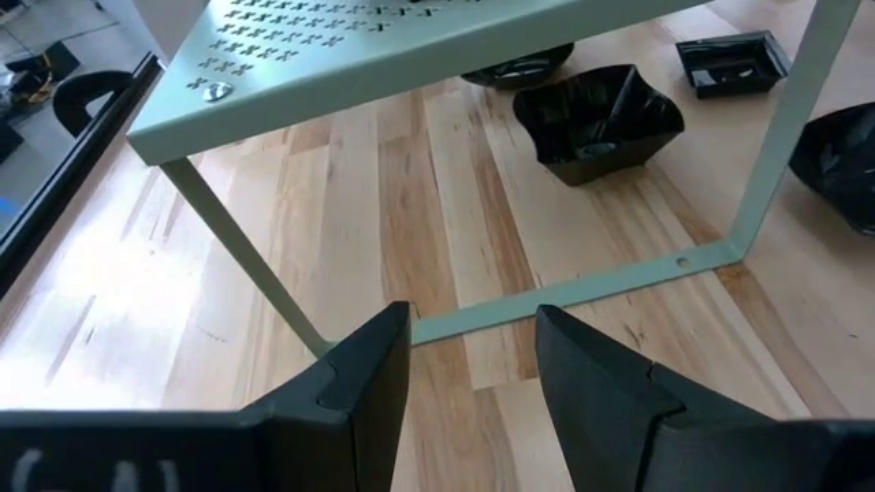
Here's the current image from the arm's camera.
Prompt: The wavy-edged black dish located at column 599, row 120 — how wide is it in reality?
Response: Approx. 8.6 cm.

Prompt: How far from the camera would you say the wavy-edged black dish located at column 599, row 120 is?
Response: Approx. 31.4 cm.

